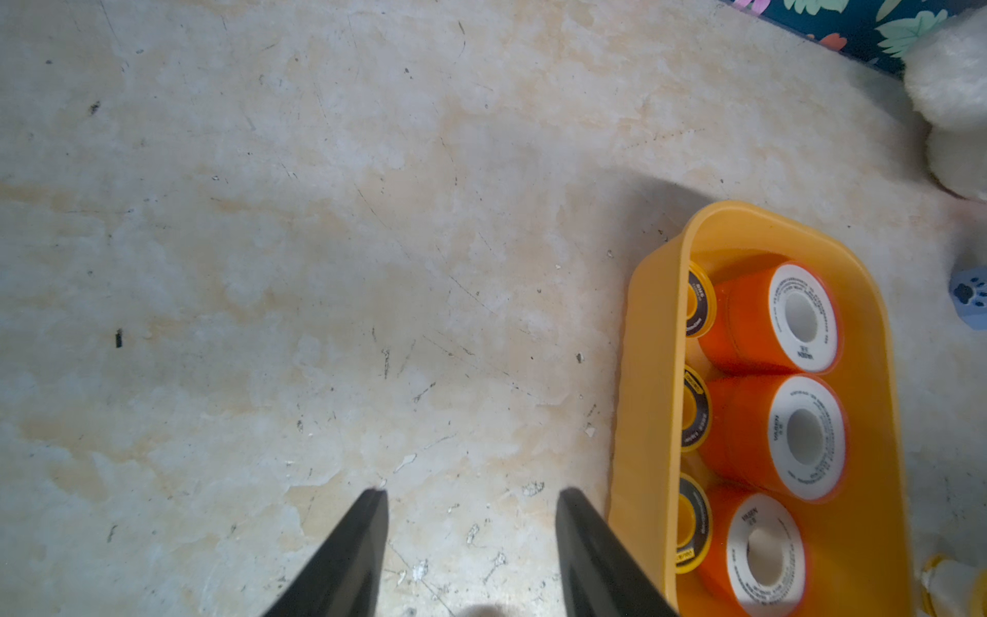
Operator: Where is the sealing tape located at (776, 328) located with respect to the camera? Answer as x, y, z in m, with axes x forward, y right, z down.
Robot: (0.217, 0.187, 0.012)
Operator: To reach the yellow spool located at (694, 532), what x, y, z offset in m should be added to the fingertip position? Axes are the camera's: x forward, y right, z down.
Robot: (0.114, 0.131, 0.077)
